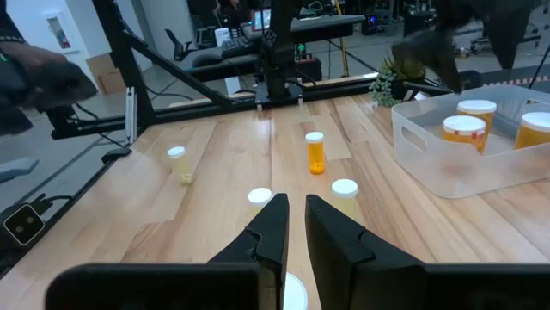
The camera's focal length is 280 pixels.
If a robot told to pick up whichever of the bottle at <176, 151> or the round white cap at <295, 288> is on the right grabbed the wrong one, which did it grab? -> The bottle.
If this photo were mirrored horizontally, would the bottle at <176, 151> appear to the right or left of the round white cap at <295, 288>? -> Right.
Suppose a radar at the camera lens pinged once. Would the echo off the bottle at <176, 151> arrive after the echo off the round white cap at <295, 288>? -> Yes.
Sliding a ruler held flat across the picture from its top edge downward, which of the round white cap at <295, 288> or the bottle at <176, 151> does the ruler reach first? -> The bottle.
